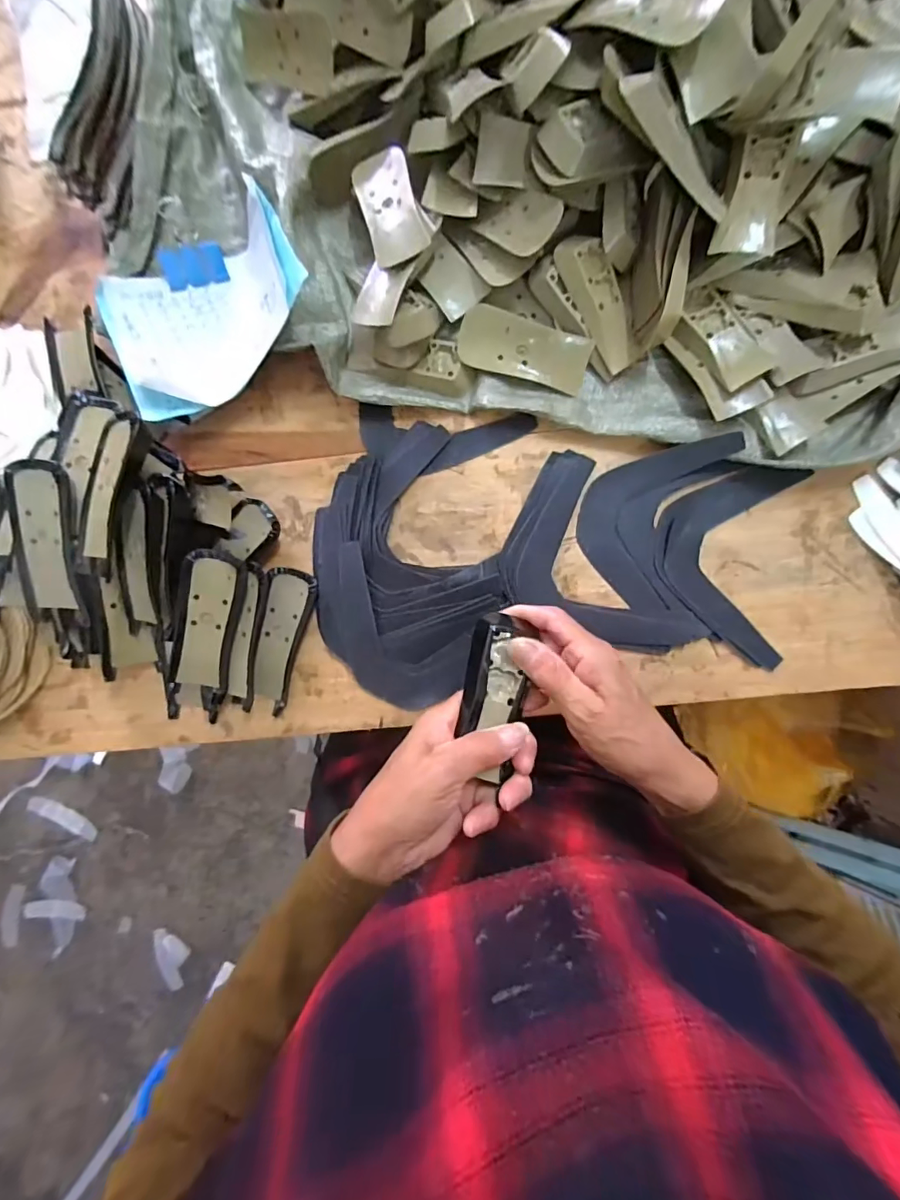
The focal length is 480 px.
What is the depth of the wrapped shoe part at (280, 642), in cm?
39.5
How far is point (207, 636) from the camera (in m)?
0.364
